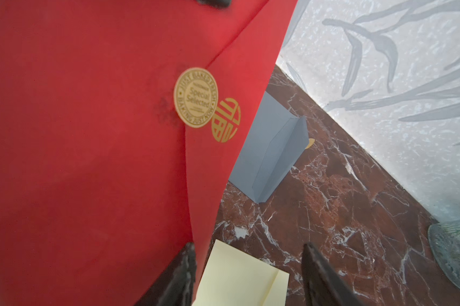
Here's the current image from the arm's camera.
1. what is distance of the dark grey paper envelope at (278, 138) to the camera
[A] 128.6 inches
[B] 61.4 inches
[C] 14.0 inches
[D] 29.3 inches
C
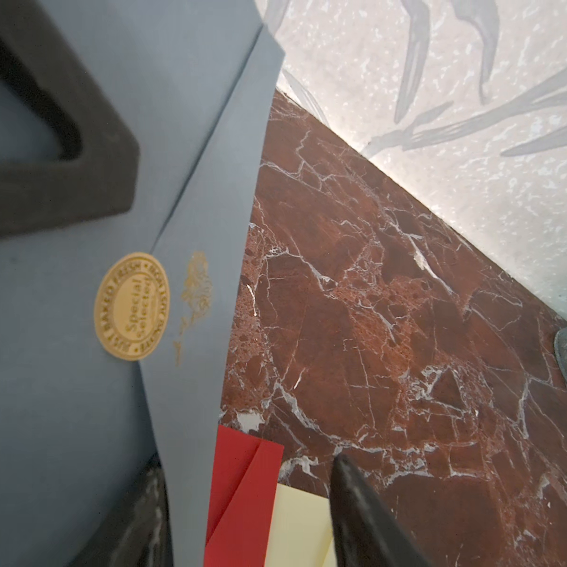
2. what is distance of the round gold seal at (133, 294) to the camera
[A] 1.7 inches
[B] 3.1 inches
B
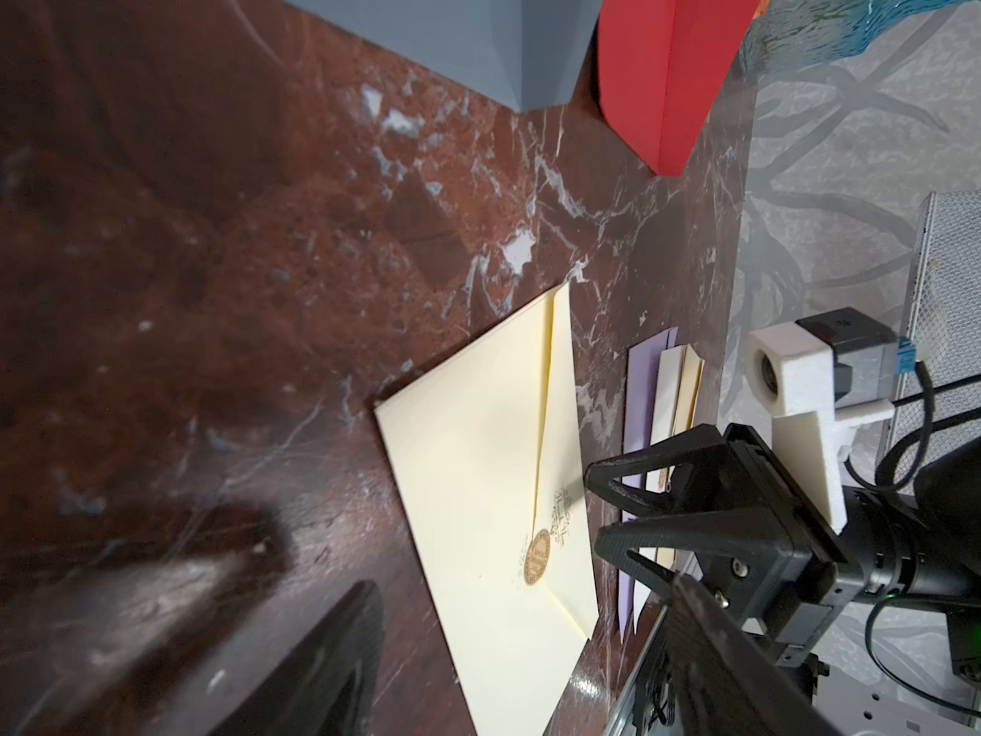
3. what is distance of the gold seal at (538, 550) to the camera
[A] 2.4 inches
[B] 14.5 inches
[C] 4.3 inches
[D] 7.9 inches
D
